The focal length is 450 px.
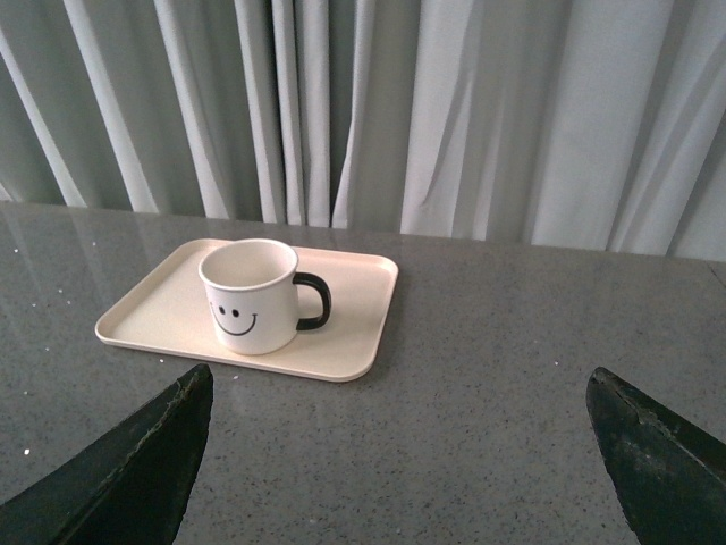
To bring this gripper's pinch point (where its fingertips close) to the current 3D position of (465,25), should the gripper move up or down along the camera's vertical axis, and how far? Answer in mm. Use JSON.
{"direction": "up", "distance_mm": 291}

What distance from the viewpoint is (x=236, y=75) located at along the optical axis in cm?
62.1

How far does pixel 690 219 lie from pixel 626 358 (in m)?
0.26

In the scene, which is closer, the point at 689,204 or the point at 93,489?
the point at 93,489

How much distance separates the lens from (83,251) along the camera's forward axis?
25.51 inches

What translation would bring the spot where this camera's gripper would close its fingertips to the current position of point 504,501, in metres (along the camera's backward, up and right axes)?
(-0.223, -0.139, 0.094)

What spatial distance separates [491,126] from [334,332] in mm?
323

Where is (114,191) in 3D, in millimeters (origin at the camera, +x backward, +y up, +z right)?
(-782, 151, -435)

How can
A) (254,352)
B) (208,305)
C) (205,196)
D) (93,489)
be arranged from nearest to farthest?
1. (93,489)
2. (254,352)
3. (208,305)
4. (205,196)

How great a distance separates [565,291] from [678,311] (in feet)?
0.40

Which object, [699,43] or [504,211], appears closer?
[699,43]

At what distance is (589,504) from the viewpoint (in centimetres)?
32.1

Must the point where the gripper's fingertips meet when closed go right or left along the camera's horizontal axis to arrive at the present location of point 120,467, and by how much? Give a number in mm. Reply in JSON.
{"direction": "left", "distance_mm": 44}

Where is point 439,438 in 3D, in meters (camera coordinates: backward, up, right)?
(-0.369, -0.132, 0.062)

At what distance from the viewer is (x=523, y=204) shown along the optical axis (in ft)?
2.09

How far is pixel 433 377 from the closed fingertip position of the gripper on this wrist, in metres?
0.34

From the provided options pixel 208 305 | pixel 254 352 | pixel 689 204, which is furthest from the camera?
pixel 689 204

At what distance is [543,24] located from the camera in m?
0.51

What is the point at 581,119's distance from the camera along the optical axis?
0.53 metres

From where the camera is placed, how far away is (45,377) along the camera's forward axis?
43.2cm

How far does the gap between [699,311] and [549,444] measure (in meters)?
0.29

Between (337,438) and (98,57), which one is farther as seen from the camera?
(98,57)

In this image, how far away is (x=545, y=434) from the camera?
37.2 cm

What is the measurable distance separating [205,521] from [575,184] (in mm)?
549

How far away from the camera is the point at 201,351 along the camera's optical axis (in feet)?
1.51

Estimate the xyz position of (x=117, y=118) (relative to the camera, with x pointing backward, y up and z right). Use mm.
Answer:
(-661, 235, -363)

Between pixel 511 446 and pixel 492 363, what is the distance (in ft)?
0.32
